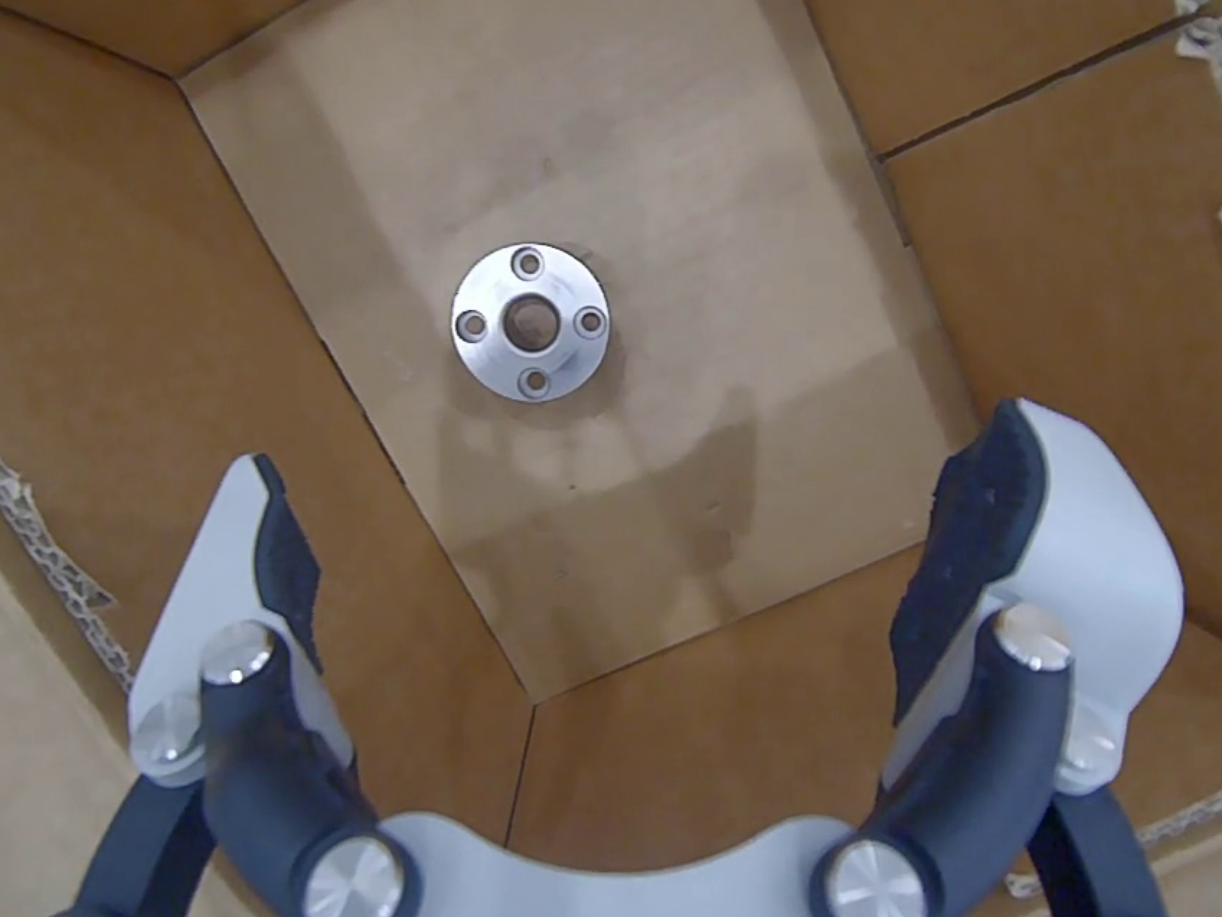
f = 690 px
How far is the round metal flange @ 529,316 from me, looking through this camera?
Approx. 24.8 cm
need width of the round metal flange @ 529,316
Approx. 5.6 cm
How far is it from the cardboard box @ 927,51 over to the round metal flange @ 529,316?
Approx. 15.0 cm
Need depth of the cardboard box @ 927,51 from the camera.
Approx. 18.5 cm
